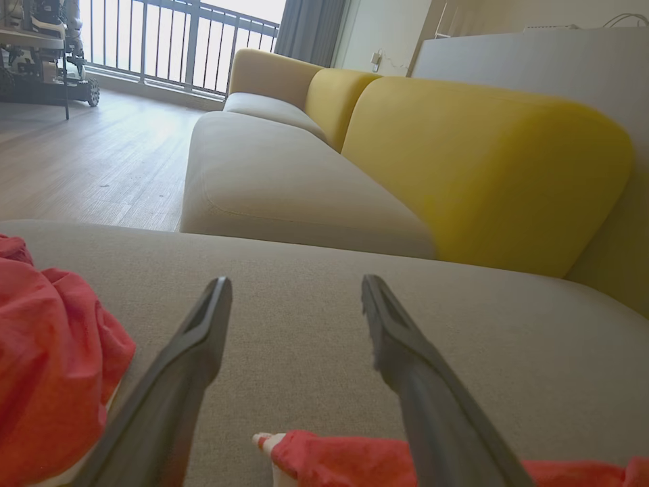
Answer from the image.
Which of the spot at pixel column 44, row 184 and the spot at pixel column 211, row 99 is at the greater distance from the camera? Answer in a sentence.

The spot at pixel column 211, row 99 is the more distant one.

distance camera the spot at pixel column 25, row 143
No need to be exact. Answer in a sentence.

The spot at pixel column 25, row 143 sits about 143 centimetres away.

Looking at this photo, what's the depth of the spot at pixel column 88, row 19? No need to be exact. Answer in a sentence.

I'd estimate 297 centimetres.

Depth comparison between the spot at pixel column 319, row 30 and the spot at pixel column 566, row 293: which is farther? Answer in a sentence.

The spot at pixel column 319, row 30 is deeper.

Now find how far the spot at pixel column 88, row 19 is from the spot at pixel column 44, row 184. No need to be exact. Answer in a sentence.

My estimate is 291 centimetres.

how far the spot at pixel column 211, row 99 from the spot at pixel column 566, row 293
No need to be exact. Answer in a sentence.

I get 359 centimetres.

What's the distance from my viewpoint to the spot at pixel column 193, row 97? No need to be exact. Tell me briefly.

Approximately 335 centimetres.

